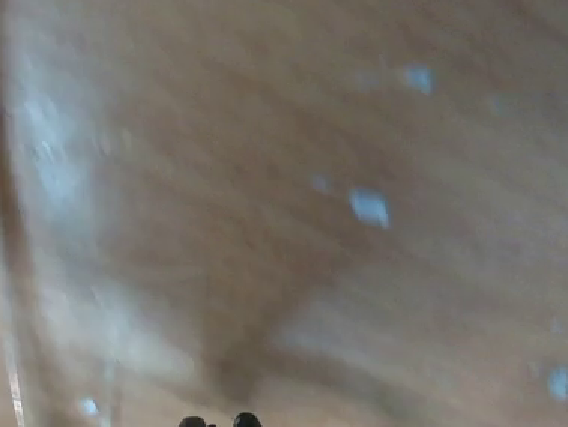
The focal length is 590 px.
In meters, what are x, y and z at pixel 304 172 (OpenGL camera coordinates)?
(0.003, 0.005, -0.080)

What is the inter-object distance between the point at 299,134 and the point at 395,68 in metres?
0.014

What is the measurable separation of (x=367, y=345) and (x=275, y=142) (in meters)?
0.039

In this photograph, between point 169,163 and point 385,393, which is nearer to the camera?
point 169,163

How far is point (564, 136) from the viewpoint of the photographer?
0.263 ft

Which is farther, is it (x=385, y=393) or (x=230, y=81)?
(x=385, y=393)

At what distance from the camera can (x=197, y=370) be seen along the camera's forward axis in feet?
0.318

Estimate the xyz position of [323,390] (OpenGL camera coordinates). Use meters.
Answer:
(0.007, -0.030, -0.101)

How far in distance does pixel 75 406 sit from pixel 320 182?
0.195 feet

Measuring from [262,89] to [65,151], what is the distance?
1.07 inches

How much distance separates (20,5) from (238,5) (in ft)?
0.084

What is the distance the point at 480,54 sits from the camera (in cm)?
7.4

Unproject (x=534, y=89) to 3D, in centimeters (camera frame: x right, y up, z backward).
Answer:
(3.0, 1.5, -7.7)

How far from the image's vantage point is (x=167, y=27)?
0.227ft

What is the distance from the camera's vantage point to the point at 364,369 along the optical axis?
9.9cm

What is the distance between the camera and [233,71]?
7.2 cm

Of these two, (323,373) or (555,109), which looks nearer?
(555,109)

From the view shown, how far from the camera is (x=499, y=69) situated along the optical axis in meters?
0.075

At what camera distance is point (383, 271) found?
0.292 ft

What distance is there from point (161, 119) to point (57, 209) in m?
0.020

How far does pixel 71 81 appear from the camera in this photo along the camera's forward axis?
0.234 feet
